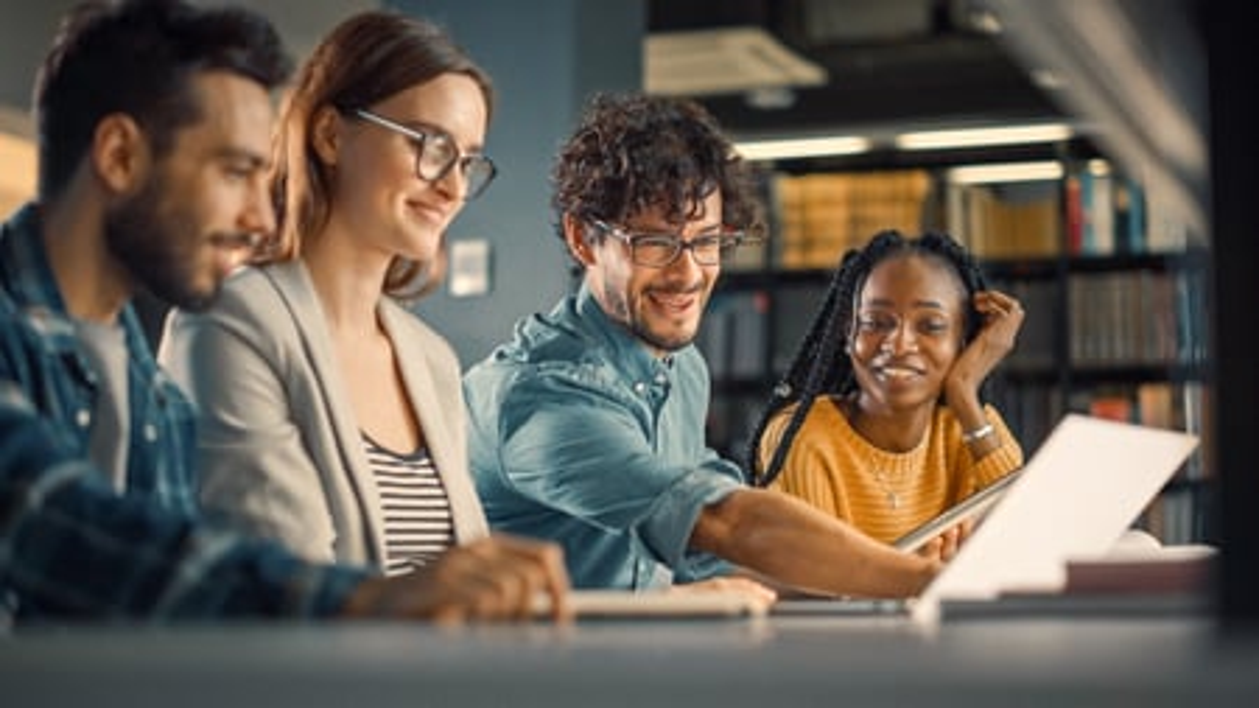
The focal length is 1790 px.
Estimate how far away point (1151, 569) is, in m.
1.05
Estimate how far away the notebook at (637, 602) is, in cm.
99.7
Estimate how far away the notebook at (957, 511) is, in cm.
185.6
